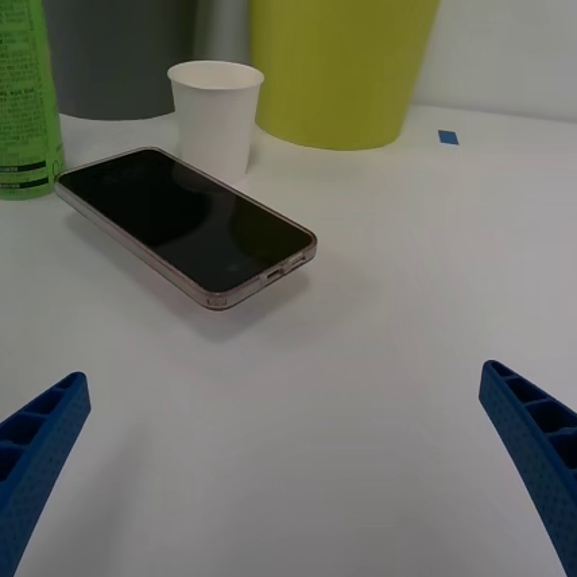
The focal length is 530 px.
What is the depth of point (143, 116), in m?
0.534
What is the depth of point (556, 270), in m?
0.360
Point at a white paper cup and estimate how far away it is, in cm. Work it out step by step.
Pixel: (216, 112)
Opposite edges: (176, 112), (252, 126)
Apparent size = √((252 − 176)² + (126 − 112)²) = 77 px
Actual size ≈ 5.8 cm
Distance from the camera = focal length × actual size / apparent size = 530 × 5.8 / 77 = 39.9 cm
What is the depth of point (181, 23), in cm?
51.9
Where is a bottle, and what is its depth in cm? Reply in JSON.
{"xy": [11, 124], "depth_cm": 34.7}
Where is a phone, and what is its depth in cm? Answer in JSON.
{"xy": [216, 244], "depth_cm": 28.2}
